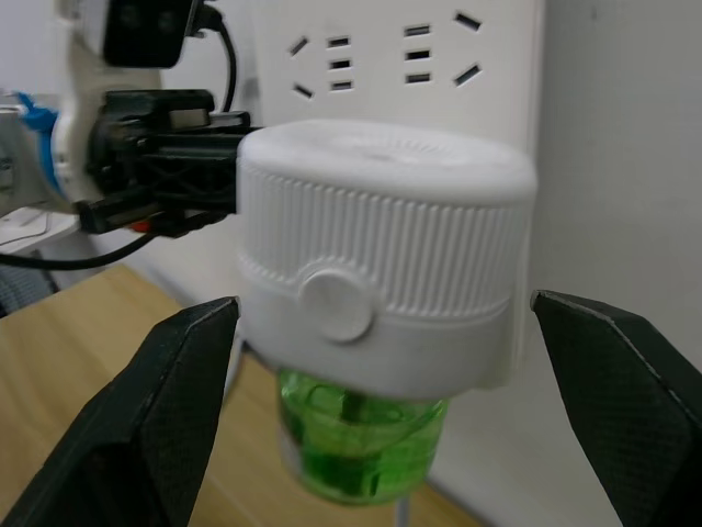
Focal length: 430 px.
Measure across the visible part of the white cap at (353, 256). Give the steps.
Physical size ~ 5.5 cm
Endpoints: (244, 242), (515, 277)
Apparent size = sqrt((515 - 244)**2 + (277 - 242)**2) = 273 px
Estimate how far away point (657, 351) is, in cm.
6.8
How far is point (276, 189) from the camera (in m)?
0.075
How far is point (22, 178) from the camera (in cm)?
19.6
